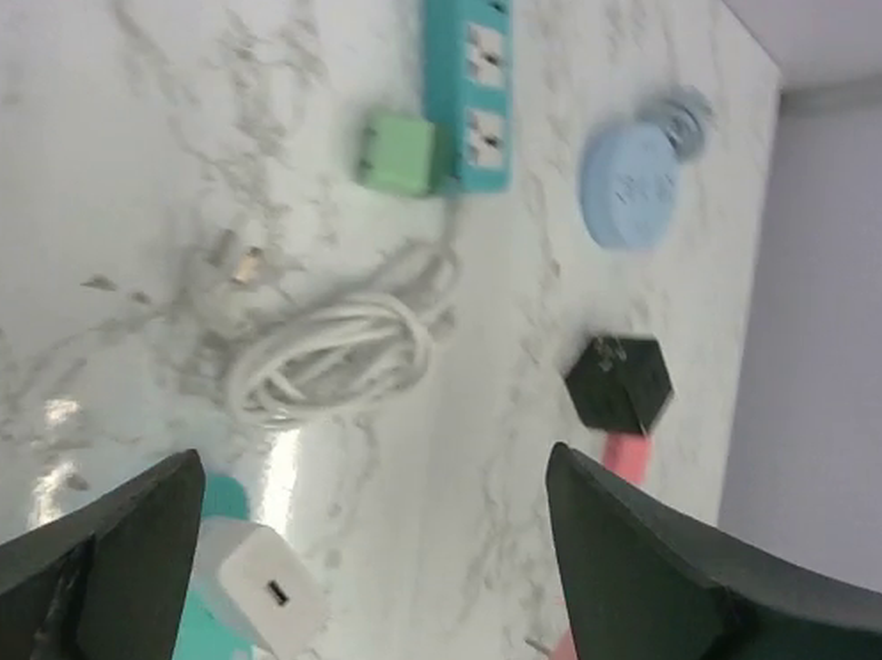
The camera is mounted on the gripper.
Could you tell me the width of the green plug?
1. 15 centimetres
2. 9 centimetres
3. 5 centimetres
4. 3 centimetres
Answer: 3. 5 centimetres
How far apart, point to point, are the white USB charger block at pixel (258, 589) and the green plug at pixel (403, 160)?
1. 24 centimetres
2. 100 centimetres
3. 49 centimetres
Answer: 1. 24 centimetres
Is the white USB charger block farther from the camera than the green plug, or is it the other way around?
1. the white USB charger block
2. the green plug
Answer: 2. the green plug
